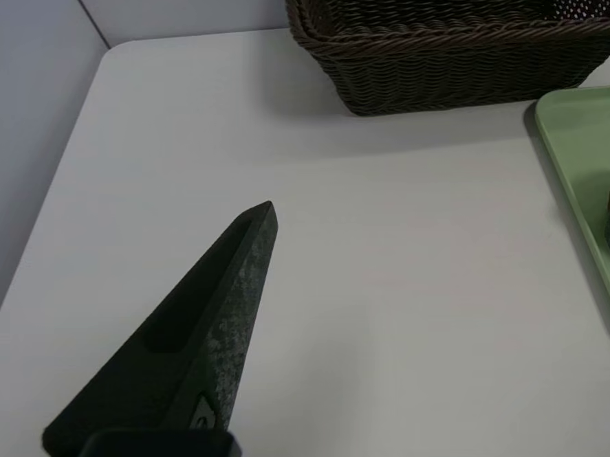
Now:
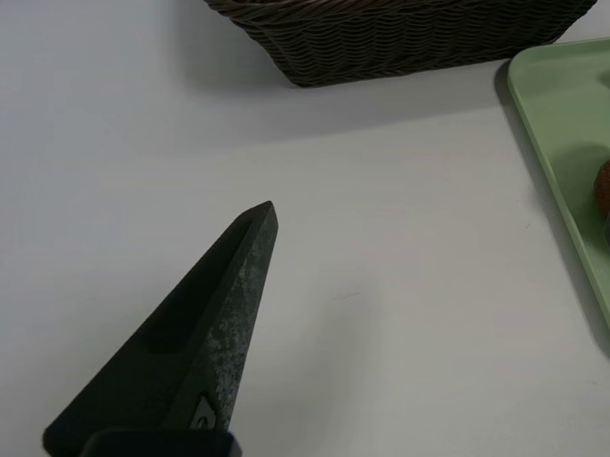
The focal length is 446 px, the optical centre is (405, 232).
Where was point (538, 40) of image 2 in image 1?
[562, 84]
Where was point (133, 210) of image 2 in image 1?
[215, 206]
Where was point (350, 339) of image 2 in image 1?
[392, 319]
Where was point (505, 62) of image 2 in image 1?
[533, 102]
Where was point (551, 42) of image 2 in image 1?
[574, 87]
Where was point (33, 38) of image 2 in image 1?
[143, 72]
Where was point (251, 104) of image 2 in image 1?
[316, 127]
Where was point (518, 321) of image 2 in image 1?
[539, 312]
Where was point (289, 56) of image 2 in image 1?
[353, 88]
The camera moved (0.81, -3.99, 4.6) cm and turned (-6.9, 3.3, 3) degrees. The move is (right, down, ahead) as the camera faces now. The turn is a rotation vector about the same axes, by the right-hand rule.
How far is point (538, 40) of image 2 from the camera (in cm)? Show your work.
Match in image 1: (562, 84)
Lens distortion: small
With the camera's turn undone = (562, 84) rotated by (6.9, -3.3, -3) degrees = (531, 17)
Shift in y = 17 - 40 = -23 px
Pixels from centre = 17 - 232 = -215 px
Depth = (focal length * move down - pixels from centre * move ahead) / shift = (446 * (-3.99) - (-215) * 4.6) / (-23) = (-1779.54 - (-989)) / (-23) = -790.54 / (-23) = 34.4 cm
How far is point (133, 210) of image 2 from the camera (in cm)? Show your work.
Match in image 1: (215, 206)
Lens distortion: small
With the camera's turn undone = (215, 206) rotated by (6.9, -3.3, -3) degrees = (178, 161)
Shift in y = 161 - 210 = -49 px
Pixels from centre = 161 - 232 = -71 px
Depth = (focal length * move down - pixels from centre * move ahead) / shift = (446 * (-3.99) - (-71) * 4.6) / (-49) = (-1779.54 - (-326.6)) / (-49) = -1452.94 / (-49) = 29.7 cm
